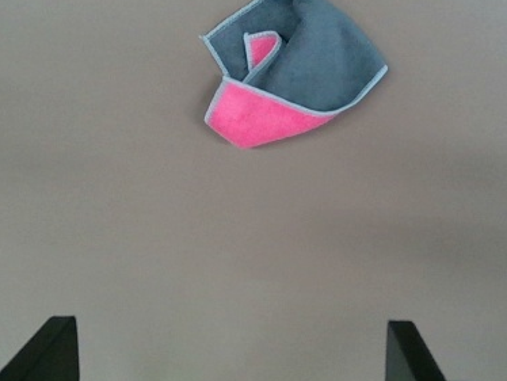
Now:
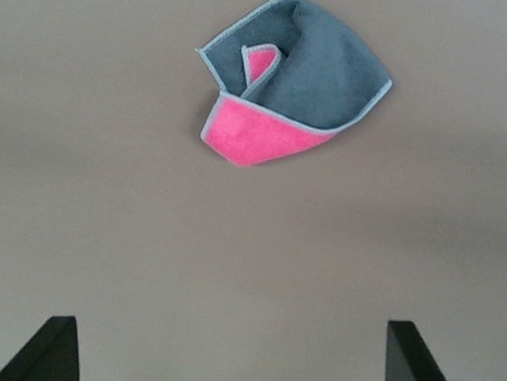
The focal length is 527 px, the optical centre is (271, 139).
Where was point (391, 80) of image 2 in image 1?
[386, 65]
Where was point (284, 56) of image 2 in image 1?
[284, 42]
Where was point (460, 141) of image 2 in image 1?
[453, 125]
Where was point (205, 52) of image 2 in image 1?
[208, 39]
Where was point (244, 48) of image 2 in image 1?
[246, 35]
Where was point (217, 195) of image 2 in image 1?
[220, 179]
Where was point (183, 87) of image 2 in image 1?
[187, 73]
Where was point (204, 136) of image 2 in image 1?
[207, 119]
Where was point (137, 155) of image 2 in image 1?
[143, 139]
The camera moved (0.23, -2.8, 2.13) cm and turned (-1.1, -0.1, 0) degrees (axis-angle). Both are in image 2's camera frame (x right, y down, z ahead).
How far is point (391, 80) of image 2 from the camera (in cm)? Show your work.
Match in image 1: (386, 65)
Lens distortion: small
Corrected for the turn = (386, 65) rotated by (1.1, 0.1, 0) degrees = (387, 55)
Disparity in y = 55 − 80 = -25 px
Pixels from centre = 55 − 139 = -84 px
Depth = (focal length × move down − pixels from centre × move ahead) ÷ disparity = (527 × (-2.8) − (-84) × 2.13) ÷ (-25) = (-1475.6 − (-178.92)) ÷ (-25) = -1296.68 ÷ (-25) = 51.9 cm
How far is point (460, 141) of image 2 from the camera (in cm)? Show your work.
Match in image 1: (453, 125)
Lens distortion: small
Corrected for the turn = (453, 125) rotated by (1.1, 0.1, 0) degrees = (454, 115)
Disparity in y = 115 − 141 = -26 px
Pixels from centre = 115 − 139 = -24 px
Depth = (focal length × move down − pixels from centre × move ahead) ÷ disparity = (527 × (-2.8) − (-24) × 2.13) ÷ (-26) = (-1475.6 − (-51.12)) ÷ (-26) = -1424.48 ÷ (-26) = 54.8 cm
